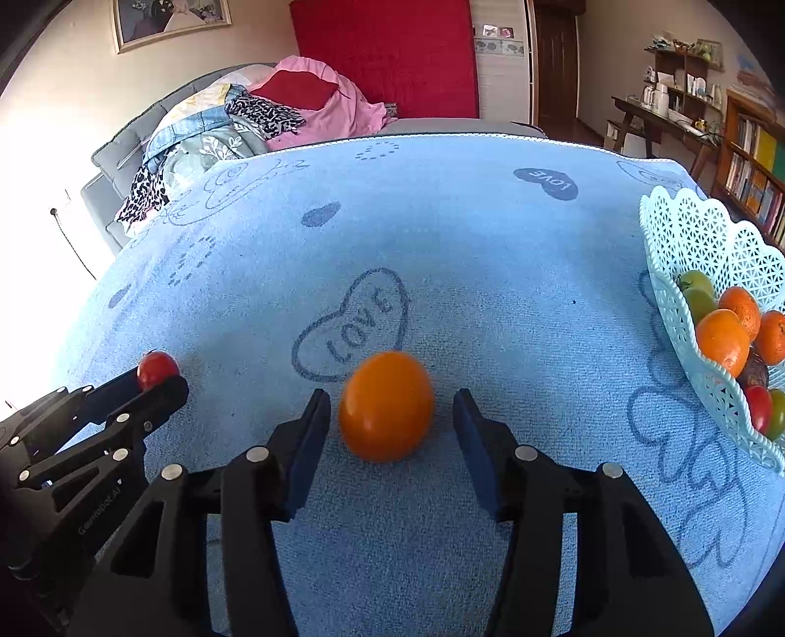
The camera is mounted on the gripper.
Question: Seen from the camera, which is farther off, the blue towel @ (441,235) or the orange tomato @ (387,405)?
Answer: The blue towel lies farther out.

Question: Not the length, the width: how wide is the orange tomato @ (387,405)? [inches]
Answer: Roughly 1.4in.

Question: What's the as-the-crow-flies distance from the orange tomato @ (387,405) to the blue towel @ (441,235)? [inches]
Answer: Estimated: 5.5in.

